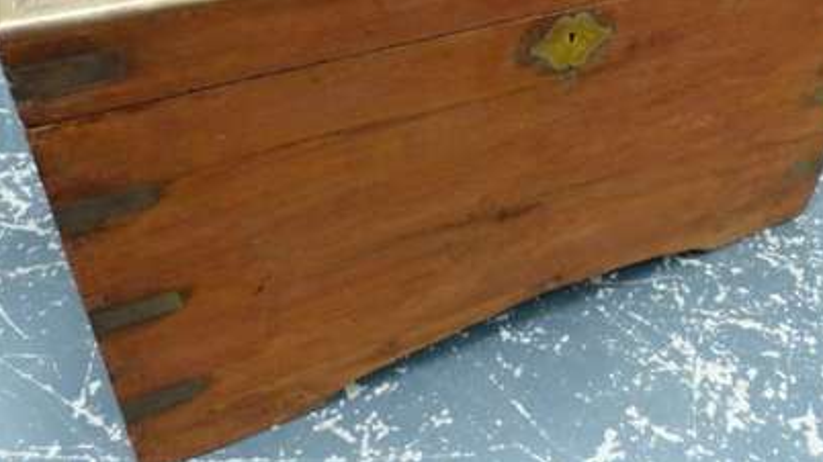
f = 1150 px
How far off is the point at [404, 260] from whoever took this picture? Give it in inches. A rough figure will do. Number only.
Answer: 46
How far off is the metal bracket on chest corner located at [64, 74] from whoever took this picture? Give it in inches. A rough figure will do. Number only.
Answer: 36
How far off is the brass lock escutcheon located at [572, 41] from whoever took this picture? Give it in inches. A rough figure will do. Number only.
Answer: 44
